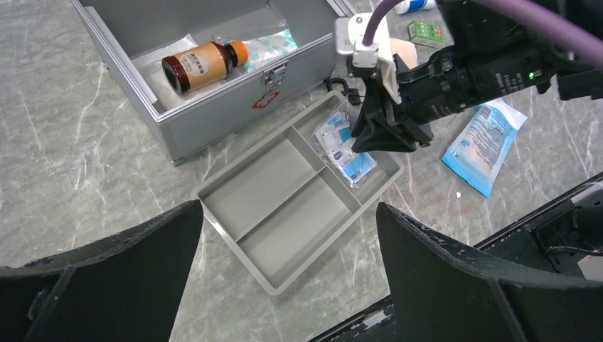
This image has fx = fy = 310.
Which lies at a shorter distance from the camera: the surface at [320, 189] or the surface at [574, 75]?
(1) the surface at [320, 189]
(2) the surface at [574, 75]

(2) the surface at [574, 75]

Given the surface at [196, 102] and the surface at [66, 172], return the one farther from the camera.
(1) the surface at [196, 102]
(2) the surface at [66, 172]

(2) the surface at [66, 172]

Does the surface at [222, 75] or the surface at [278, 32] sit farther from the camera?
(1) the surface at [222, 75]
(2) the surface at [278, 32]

(2) the surface at [278, 32]

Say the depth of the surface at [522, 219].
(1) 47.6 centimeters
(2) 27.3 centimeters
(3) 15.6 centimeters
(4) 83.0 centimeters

(1) 47.6 centimeters

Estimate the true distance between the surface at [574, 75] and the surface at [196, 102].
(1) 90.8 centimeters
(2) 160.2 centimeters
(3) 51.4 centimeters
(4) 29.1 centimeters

(4) 29.1 centimeters

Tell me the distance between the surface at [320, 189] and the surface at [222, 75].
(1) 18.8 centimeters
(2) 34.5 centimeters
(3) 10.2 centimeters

(1) 18.8 centimeters

